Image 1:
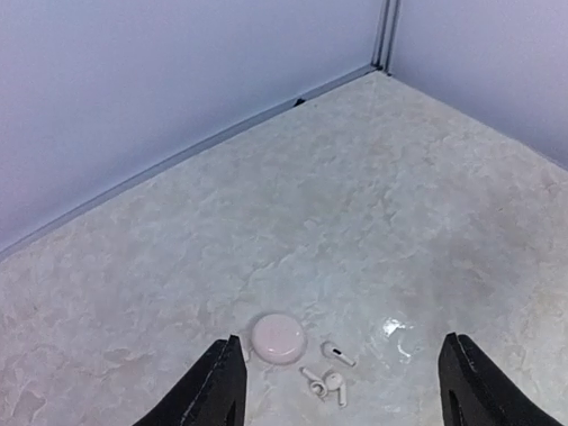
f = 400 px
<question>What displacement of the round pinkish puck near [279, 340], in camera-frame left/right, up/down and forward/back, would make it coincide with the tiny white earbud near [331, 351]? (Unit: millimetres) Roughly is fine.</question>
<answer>right: 46 mm / down: 15 mm / forward: 9 mm</answer>
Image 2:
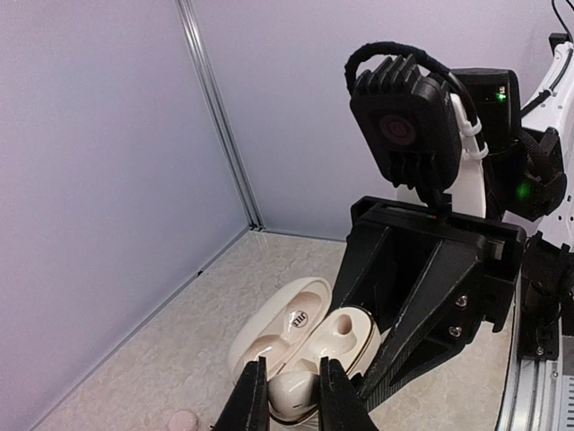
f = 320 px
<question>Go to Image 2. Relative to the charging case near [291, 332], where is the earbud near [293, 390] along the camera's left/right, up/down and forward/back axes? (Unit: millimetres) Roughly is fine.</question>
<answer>right: 0 mm / down: 9 mm / back: 27 mm</answer>
